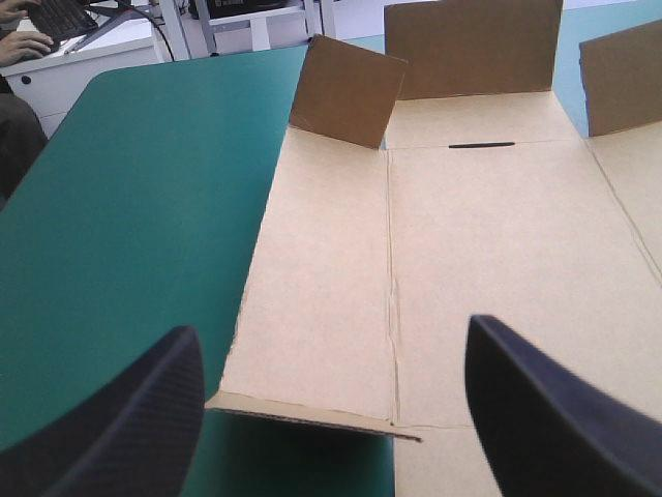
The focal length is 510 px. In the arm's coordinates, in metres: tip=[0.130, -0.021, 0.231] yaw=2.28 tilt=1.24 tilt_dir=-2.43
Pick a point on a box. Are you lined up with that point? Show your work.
Box: pixel (465, 260)
Where the gripper would land if lowered vertically: below the picture
Offset right in the picture: about 0.101 m
Offset up in the picture: about 0.196 m
Picture right, in the arm's axes = (cos(yaw), sin(yaw)) = (cos(2.28), sin(2.28)) = (-0.651, 0.759)
Picture up, in the arm's axes = (-sin(yaw), cos(yaw)) = (-0.759, -0.651)
Move = offset right * picture right + offset up * picture up = 0.101 * (-0.651, 0.759) + 0.196 * (-0.759, -0.651) = (-0.215, -0.051) m
Target = tip + move = (0.130, -0.021) + (-0.215, -0.051) = (-0.085, -0.072) m
Distance to move = sqrt((-0.215)^2 + (-0.051)^2) = 0.221 m
Lined up (within 0.02 m)? 0.221 >= 0.02, so no
